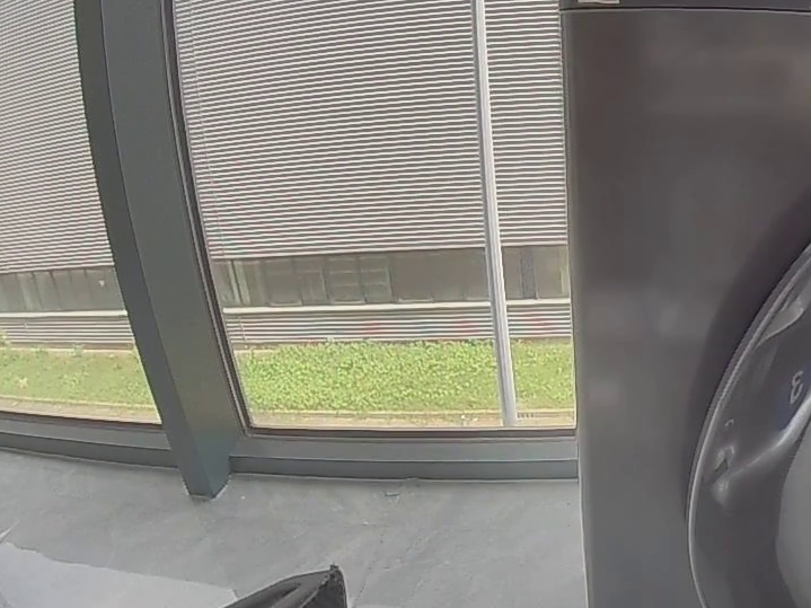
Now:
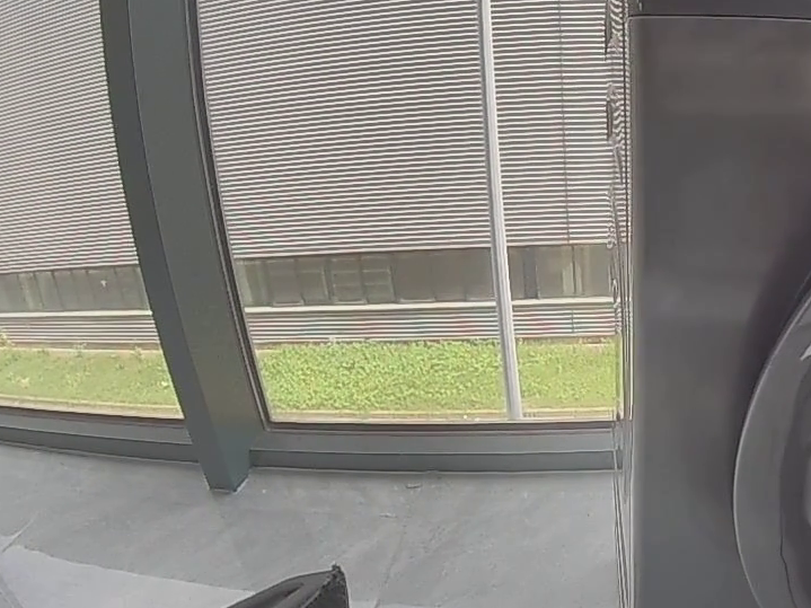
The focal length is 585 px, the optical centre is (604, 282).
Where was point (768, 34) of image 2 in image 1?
[724, 24]
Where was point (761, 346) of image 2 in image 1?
[723, 359]
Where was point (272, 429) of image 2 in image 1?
[252, 434]
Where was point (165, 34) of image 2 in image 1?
[140, 35]
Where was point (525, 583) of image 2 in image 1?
[504, 592]
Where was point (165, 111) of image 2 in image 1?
[140, 113]
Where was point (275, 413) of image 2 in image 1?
[262, 416]
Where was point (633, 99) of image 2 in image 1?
[578, 97]
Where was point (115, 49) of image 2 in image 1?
[89, 51]
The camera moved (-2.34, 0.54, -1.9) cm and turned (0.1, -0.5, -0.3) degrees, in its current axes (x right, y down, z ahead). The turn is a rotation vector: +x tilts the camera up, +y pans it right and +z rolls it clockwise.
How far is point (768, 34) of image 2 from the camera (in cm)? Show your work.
Same point in image 1: (724, 24)
Lens distortion: too large to triangulate
Depth by eye ≈ 26.3 cm
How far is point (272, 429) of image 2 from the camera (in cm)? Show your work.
Same point in image 1: (252, 434)
Lens distortion: too large to triangulate
Depth by eye ≈ 107.0 cm
